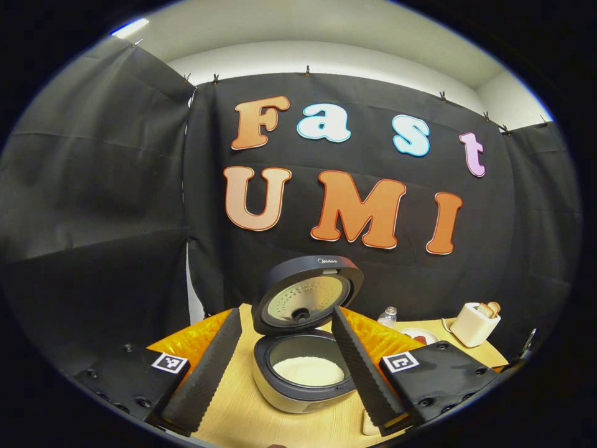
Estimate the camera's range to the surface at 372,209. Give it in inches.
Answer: Its depth is about 29.6 in.
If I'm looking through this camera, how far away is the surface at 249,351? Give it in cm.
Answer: 49.8 cm from the camera.
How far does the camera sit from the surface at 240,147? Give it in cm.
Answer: Estimated at 81.0 cm.
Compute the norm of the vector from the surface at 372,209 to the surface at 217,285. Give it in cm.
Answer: Close to 88.5 cm.
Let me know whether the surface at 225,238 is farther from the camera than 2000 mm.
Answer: Nope.
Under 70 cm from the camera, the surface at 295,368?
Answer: Yep.
